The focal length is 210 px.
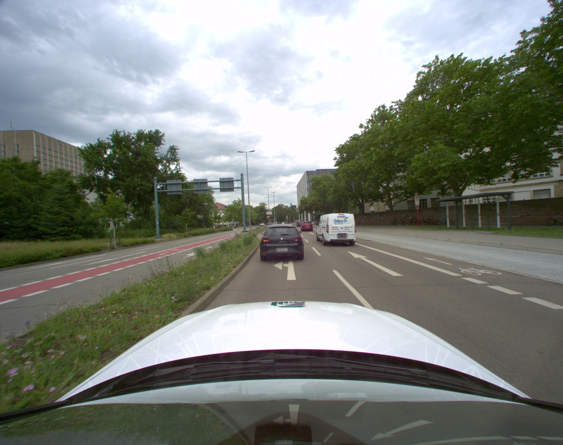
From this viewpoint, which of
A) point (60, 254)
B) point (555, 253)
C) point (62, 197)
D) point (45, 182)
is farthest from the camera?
point (45, 182)

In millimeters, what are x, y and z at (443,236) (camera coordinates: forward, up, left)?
(13253, -972, -9927)

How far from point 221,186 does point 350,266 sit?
22.9m

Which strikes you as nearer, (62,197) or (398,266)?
(398,266)

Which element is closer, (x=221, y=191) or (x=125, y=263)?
(x=125, y=263)

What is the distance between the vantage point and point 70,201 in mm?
26456

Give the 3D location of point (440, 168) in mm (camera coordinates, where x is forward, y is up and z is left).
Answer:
(20066, 4906, -14776)

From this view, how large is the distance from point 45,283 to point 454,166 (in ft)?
94.2

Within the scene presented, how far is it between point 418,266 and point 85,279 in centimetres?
1129

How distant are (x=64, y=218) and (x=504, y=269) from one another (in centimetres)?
3689

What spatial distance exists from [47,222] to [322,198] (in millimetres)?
55834

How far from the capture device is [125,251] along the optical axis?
16.9m

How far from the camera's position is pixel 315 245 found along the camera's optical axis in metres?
13.7

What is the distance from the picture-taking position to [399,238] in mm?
15474

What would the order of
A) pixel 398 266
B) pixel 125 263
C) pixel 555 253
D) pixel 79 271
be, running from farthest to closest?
pixel 125 263, pixel 79 271, pixel 555 253, pixel 398 266

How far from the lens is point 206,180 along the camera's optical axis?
87.3ft

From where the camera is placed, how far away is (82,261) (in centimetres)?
1243

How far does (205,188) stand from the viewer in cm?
2657

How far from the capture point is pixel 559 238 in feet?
31.0

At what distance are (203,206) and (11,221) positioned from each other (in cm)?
3446

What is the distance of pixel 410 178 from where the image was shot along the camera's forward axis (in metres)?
22.9

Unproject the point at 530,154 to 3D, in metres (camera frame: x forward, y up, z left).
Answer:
(16.70, 5.19, -19.40)

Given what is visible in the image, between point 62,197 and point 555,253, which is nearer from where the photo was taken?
point 555,253
